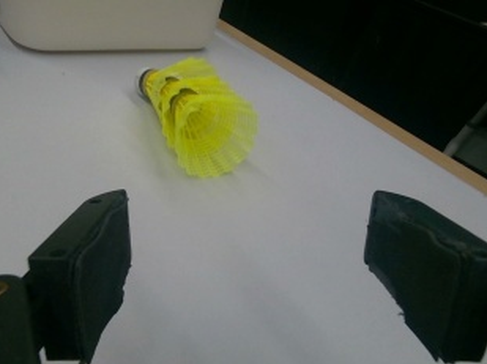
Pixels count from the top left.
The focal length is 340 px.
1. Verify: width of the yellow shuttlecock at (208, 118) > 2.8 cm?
yes
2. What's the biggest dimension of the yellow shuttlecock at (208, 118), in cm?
9.8
